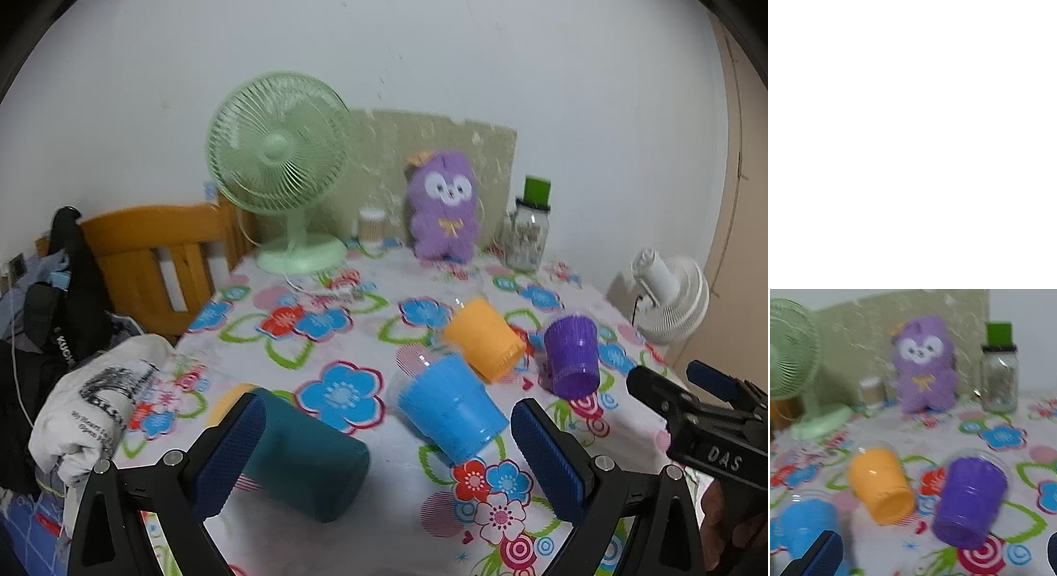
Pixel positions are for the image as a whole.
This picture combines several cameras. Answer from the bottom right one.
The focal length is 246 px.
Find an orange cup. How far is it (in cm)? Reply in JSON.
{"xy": [882, 485], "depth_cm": 25.0}
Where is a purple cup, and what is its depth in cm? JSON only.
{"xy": [969, 503], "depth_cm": 21.6}
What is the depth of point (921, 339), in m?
0.48
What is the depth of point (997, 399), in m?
0.47
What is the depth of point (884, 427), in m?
0.49
